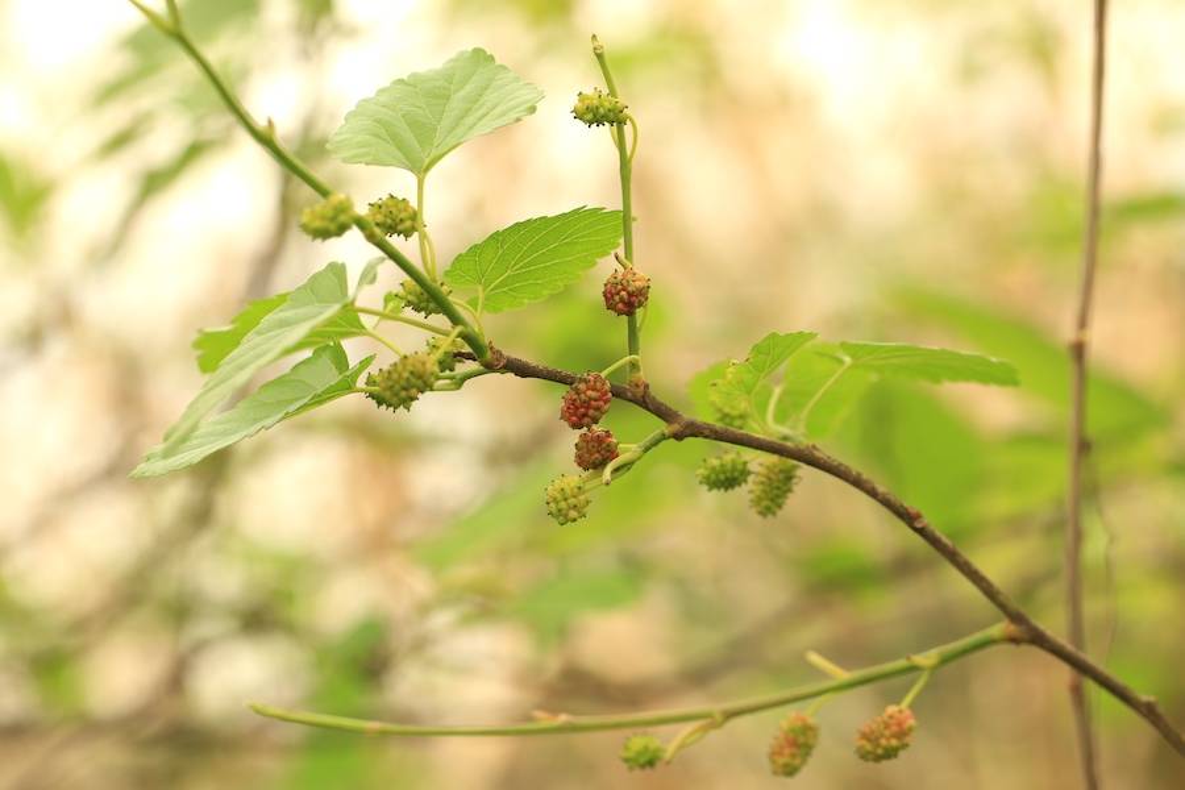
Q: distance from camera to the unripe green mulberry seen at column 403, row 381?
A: 13.6 inches.
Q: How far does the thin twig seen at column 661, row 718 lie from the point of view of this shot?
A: 15.4 inches.
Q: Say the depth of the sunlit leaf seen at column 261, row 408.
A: 14.3 inches.
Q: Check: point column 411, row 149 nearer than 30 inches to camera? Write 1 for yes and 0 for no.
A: 1
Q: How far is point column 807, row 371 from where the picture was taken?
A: 17.1 inches.
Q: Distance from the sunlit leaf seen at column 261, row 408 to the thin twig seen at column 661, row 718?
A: 4.2 inches.
